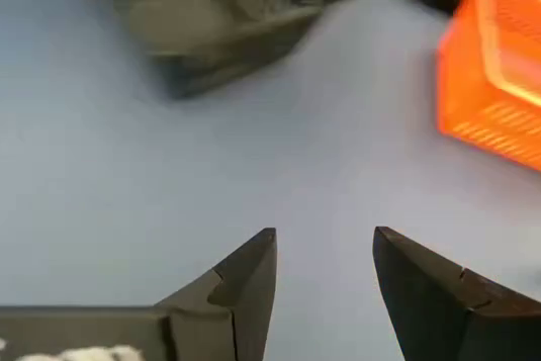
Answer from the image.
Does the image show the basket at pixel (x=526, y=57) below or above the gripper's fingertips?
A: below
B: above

B

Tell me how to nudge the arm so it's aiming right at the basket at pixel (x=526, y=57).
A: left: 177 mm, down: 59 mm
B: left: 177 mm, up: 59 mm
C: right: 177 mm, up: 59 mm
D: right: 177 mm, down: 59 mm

C

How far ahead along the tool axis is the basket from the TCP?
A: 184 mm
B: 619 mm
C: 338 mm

A

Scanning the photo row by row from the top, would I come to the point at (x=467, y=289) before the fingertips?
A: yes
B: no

B

